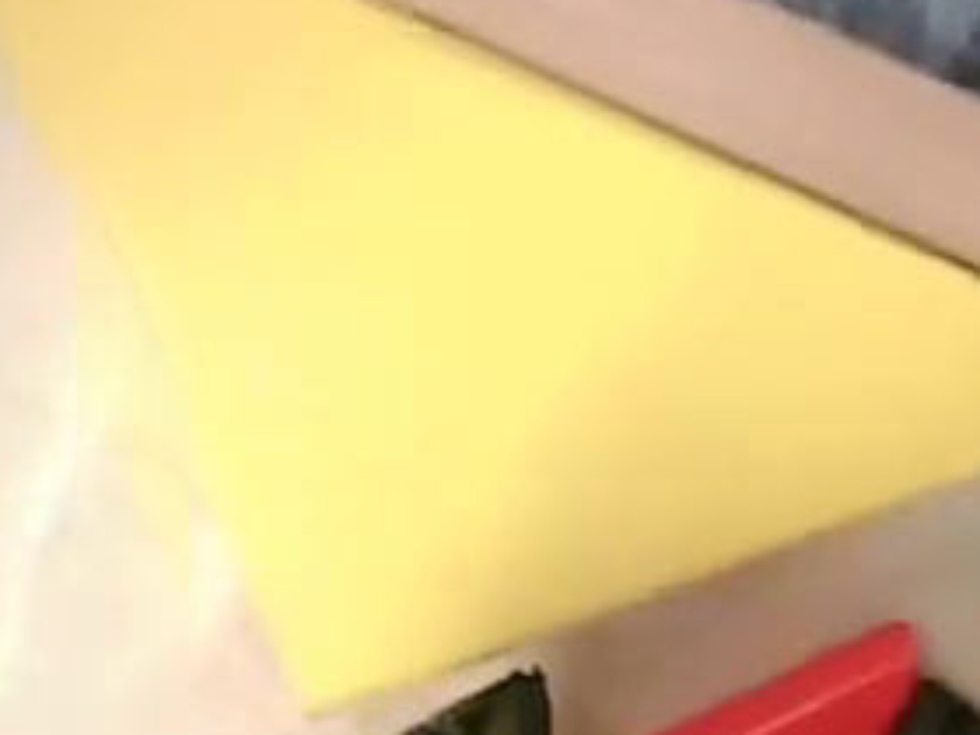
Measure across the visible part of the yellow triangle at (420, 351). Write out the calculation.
Physical span ≈ 4.9 cm
Edges: (281, 659), (543, 82)
Apparent span = √((543 − 281)² + (659 − 82)²) = 634 px
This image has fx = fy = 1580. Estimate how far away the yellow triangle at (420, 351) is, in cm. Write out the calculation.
Distance = focal length × physical span ÷ apparent span = 1580 × 4.9 ÷ 634 = 12.2 cm
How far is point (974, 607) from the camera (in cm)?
12.3
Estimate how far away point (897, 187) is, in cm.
11.0
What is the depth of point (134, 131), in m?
0.114
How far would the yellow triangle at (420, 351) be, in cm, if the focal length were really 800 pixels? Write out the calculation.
Distance = focal length × physical span ÷ apparent span = 800 × 4.9 ÷ 634 = 6.2 cm
